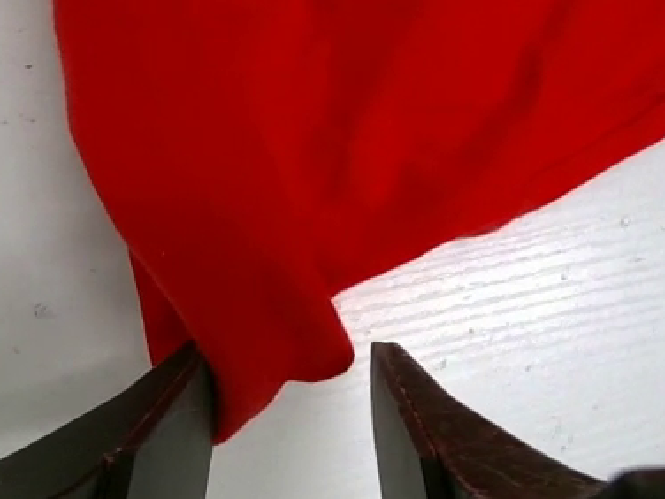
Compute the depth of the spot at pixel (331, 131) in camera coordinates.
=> 0.156 m
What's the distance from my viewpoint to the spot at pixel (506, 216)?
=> 0.175 m
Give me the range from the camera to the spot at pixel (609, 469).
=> 0.205 m
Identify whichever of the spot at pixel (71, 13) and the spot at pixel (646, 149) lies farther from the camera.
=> the spot at pixel (646, 149)
